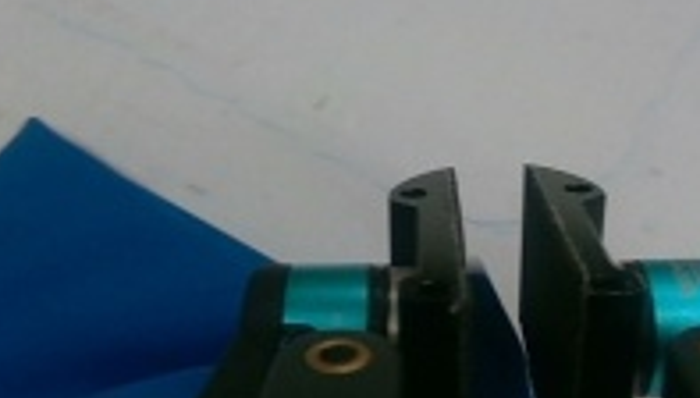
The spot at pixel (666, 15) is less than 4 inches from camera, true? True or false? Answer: false
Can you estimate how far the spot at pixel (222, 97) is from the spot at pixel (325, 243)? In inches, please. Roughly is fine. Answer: ~2 inches
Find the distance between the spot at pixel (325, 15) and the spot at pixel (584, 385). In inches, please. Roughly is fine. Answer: ~6 inches
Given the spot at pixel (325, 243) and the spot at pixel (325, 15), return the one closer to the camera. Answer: the spot at pixel (325, 243)
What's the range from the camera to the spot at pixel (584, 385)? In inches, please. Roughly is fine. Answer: ~3 inches
